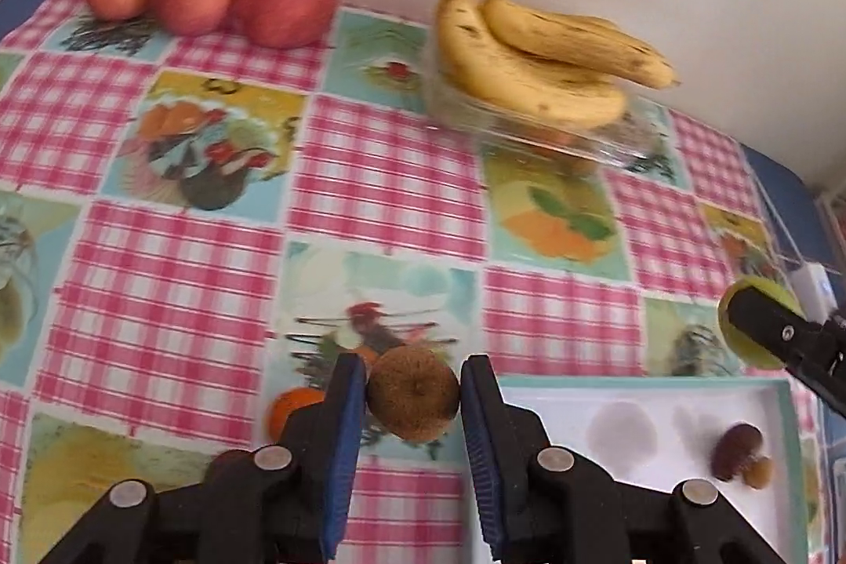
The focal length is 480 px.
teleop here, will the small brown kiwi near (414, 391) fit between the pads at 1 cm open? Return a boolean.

false

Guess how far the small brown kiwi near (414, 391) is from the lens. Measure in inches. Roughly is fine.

approx. 5 in

